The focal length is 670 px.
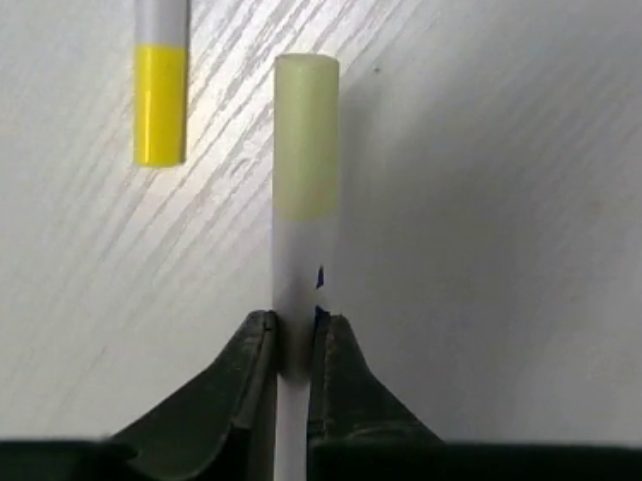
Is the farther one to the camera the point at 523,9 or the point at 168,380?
the point at 168,380

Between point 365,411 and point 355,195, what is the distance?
10.0 centimetres

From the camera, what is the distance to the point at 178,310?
193 mm

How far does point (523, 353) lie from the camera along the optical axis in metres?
0.190

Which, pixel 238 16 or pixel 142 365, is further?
pixel 142 365

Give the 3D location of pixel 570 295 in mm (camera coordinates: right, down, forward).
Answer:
(70, 15, 186)

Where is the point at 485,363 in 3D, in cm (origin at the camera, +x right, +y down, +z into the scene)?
(4.7, 3.5, 19.1)

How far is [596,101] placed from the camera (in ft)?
0.575

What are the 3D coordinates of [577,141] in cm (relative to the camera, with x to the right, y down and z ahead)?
(6.8, -2.6, 17.8)

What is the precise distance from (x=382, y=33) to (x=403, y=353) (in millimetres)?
88

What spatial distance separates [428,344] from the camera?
0.627 feet

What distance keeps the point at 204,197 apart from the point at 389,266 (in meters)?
0.054

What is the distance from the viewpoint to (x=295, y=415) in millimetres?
144

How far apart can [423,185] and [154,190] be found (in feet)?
0.242

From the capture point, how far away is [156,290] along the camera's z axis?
7.55 inches

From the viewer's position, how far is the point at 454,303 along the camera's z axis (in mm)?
188

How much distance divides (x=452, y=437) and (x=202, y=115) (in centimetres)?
11.7

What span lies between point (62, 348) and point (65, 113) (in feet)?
0.223

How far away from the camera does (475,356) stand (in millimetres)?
191

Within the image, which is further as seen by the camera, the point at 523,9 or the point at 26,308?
the point at 26,308

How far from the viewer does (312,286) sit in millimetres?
131
